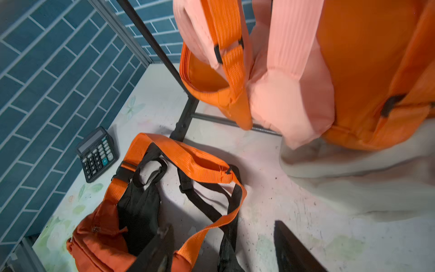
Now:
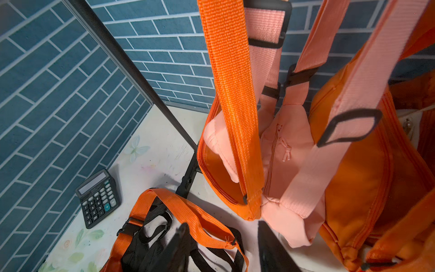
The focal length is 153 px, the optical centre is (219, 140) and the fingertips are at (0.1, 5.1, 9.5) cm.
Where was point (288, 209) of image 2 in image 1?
[277, 69]
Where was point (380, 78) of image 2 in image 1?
out of view
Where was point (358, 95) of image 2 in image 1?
out of view
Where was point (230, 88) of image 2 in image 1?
out of view
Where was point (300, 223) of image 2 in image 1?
[295, 89]
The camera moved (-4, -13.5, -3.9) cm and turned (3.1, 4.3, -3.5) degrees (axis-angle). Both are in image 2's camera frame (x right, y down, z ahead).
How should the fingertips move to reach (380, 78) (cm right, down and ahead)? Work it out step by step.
Match in image 1: out of view, so can't triangulate
Estimated depth ~ 9.4 cm
Right of the camera ~ 9.9 cm
Down from the camera ~ -3.6 cm
Offset = (right, down, depth) - fingertips = (9.9, -3.6, 9.4) - (0.1, 5.1, 9.5) = (9.8, -8.7, -0.1) cm
If I closed now, would that point be between the fingertips? no
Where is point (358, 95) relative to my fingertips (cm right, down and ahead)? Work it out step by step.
Match in image 1: out of view, so can't triangulate
Estimated depth ~ 10.0 cm
Right of the camera = (x - centre x) * depth / focal length = (358 - 219) * 10.0 / 153 = 9.1 cm
Down from the camera = (y - centre y) * depth / focal length = (95 - 140) * 10.0 / 153 = -2.9 cm
Offset = (right, down, depth) - fingertips = (9.1, -2.9, 10.0) - (0.1, 5.1, 9.5) = (9.0, -8.0, 0.5) cm
If I closed now, would that point be between the fingertips? no
